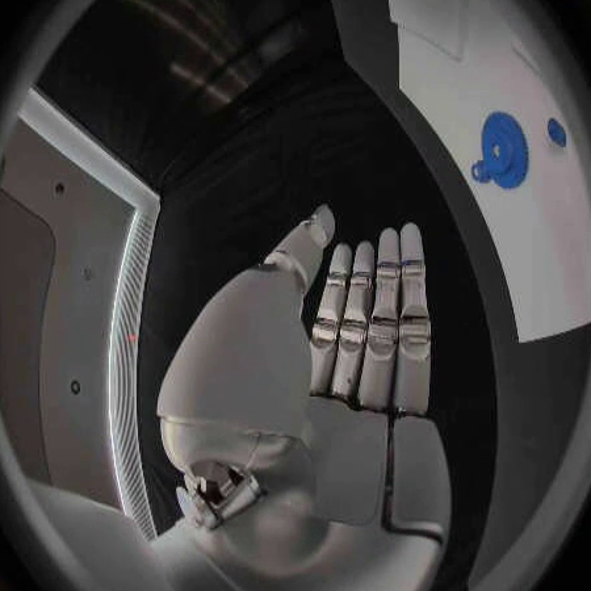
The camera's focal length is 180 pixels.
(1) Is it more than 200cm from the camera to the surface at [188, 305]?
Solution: no
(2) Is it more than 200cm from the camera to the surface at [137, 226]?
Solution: no
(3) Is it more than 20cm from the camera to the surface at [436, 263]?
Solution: yes
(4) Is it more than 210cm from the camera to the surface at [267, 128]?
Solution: no
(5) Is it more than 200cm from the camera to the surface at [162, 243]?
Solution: no
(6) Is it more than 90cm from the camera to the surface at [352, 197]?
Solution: no
